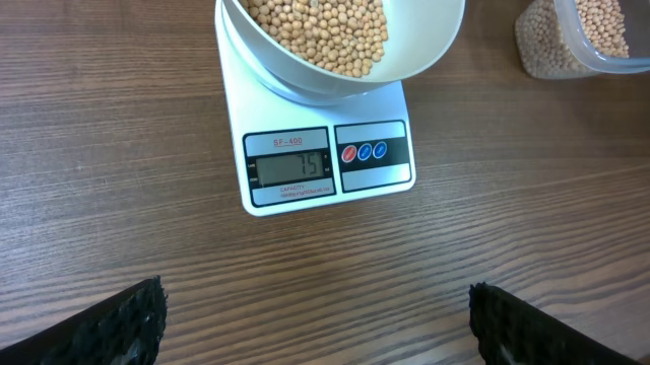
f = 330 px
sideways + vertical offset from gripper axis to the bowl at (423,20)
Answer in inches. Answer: 2.9 in right, 2.9 in up
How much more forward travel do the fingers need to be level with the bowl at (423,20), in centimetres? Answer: around 20.7 cm
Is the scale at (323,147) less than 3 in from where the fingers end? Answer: no
